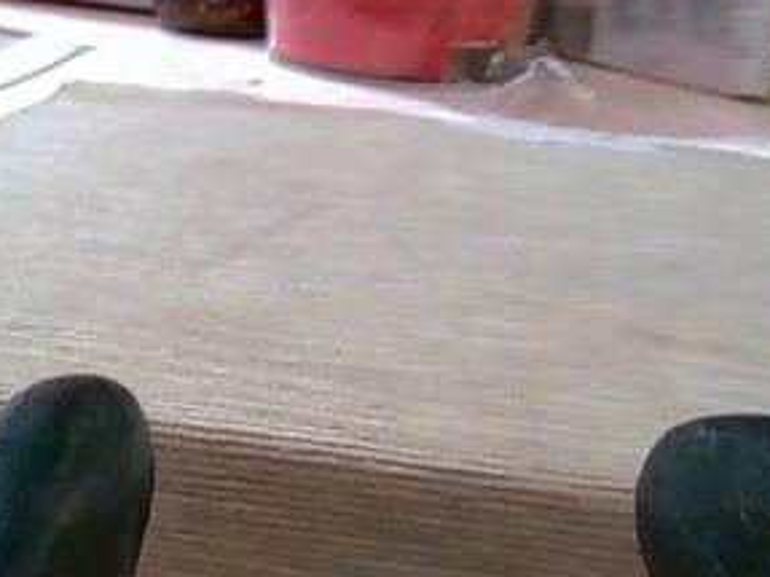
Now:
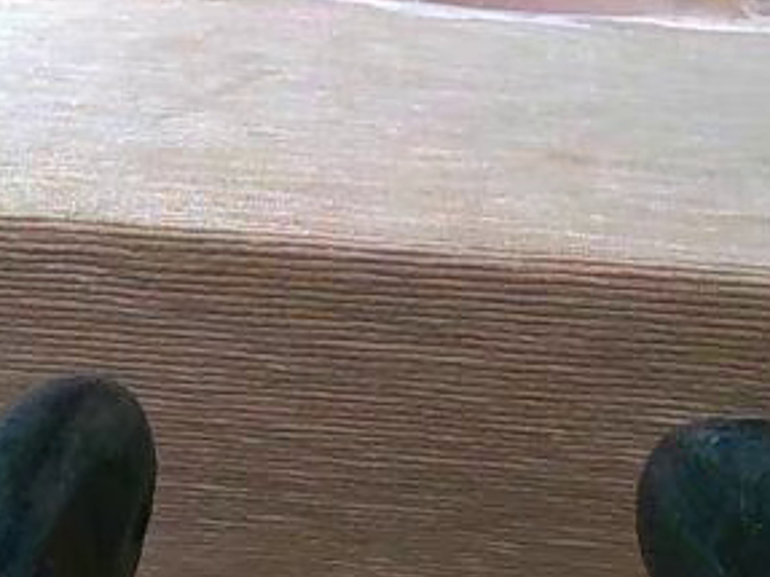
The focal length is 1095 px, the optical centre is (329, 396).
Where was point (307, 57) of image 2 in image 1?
[366, 188]
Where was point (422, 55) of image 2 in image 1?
[490, 187]
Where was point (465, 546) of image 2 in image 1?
out of view
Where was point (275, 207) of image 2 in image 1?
[309, 401]
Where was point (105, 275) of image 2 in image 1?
hidden
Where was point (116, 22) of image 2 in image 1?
[170, 137]
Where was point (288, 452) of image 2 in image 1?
out of view
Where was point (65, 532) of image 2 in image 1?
on the gripper
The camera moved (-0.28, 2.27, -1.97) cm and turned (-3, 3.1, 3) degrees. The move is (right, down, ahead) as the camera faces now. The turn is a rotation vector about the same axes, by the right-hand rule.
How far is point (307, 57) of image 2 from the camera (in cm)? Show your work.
Same point in image 1: (366, 188)
Lens distortion: small
Corrected for the turn = (366, 188) rotated by (3, -3.1, -3) degrees = (294, 128)
Shift in y = 128 - 57 = 71 px
Pixels from centre = 128 - 396 = -268 px
Depth = (focal length * move down - pixels from centre * move ahead) / shift = (1095 * 2.27 - (-268) * (-1.97)) / 71 = (2485.65 - 527.96) / 71 = 1957.69 / 71 = 27.6 cm
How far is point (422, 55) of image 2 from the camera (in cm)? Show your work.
Same point in image 1: (490, 187)
Lens distortion: small
Corrected for the turn = (490, 187) rotated by (3, -3.1, -3) degrees = (419, 122)
Shift in y = 122 - 55 = 67 px
Pixels from centre = 122 - 396 = -274 px
Depth = (focal length * move down - pixels from centre * move ahead) / shift = (1095 * 2.27 - (-274) * (-1.97)) / 67 = (2485.65 - 539.78) / 67 = 1945.87 / 67 = 29.0 cm
